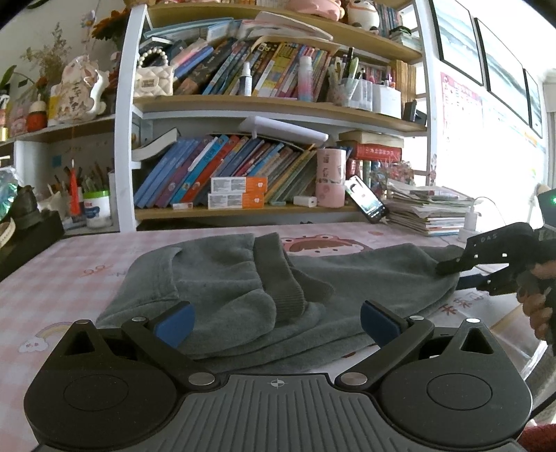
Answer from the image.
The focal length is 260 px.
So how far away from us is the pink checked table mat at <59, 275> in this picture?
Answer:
Close to 30.4 centimeters.
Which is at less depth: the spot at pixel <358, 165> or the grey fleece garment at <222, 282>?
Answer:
It's the grey fleece garment at <222, 282>.
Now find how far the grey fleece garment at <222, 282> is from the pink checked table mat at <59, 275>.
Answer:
About 32.9 centimeters.
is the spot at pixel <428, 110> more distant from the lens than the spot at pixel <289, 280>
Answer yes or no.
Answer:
Yes
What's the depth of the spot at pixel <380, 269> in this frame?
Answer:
The depth is 31.5 centimeters.
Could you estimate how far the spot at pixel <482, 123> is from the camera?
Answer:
It's about 119.6 centimeters away.
